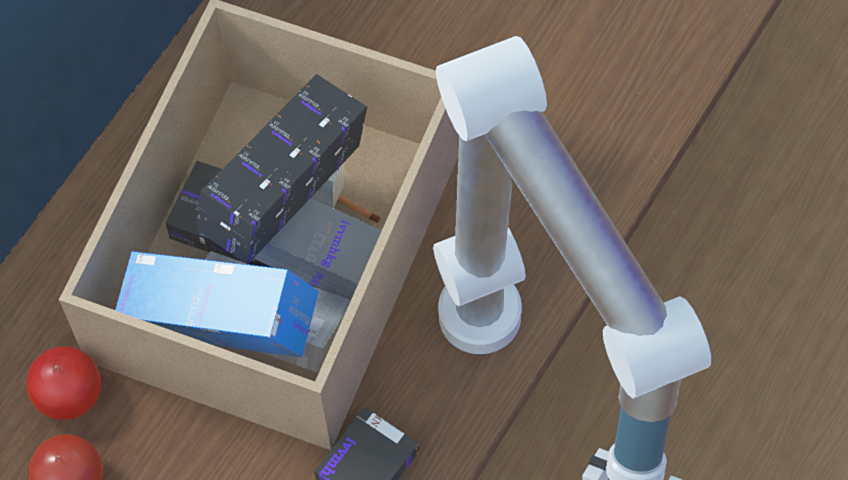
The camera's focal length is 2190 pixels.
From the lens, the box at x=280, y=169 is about 2.33 m away.
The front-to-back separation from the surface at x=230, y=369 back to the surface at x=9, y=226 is 0.82 m.
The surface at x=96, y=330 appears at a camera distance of 2.36 m.
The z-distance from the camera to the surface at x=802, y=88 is 3.30 m.
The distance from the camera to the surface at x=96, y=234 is 2.35 m.
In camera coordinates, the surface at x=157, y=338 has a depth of 2.30 m.
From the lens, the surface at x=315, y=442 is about 2.41 m away.
